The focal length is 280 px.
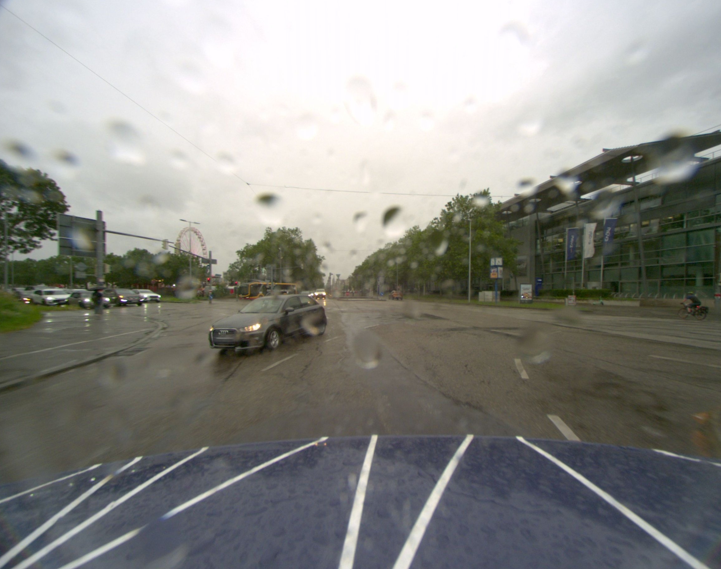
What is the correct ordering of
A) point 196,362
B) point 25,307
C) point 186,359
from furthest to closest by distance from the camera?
point 25,307
point 186,359
point 196,362

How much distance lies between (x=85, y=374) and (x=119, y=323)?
1015cm

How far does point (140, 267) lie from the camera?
188ft

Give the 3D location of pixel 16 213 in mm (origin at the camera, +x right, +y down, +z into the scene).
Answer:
(-35499, -7279, 31615)

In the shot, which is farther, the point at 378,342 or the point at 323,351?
the point at 378,342

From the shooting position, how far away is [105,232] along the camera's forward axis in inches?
743

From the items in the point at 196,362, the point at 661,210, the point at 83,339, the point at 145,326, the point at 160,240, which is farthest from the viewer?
the point at 661,210

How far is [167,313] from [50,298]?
15.9 m

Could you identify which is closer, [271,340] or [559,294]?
[271,340]

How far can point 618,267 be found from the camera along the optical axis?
4106cm

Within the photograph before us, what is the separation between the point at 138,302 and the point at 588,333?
114 feet

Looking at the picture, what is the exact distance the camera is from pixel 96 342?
9.67 meters

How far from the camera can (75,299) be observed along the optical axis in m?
24.6

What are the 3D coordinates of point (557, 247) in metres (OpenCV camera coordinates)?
(38.87, -7.25, 53.59)

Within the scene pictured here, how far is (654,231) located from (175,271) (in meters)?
76.1

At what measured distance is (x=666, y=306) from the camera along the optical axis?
25.9m

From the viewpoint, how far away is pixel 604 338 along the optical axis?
8672 mm

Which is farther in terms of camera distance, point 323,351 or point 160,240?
point 160,240

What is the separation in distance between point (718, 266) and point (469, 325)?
953 inches

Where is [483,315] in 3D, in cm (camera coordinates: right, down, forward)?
(705, 177, 1557)

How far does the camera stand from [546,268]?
1876 inches

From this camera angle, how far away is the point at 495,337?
8.72m

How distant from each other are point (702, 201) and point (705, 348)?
41.0 m
